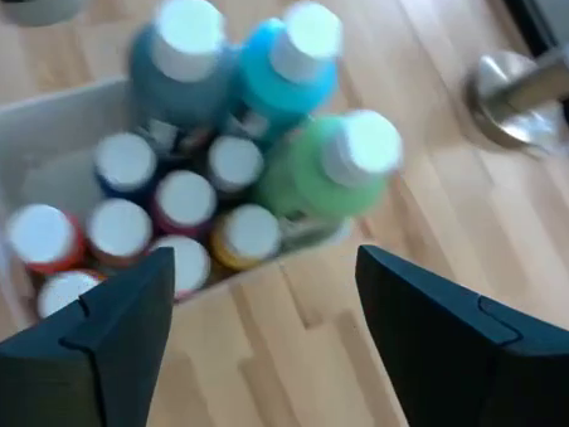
If every pixel's y were replaced by height minus y, which side would the white rectangular plastic tray @ column 28, row 142 land on, right or left? left
To protect a centred gripper from the white rectangular plastic tray @ column 28, row 142, on which side should a bumper pad go, left or right? left
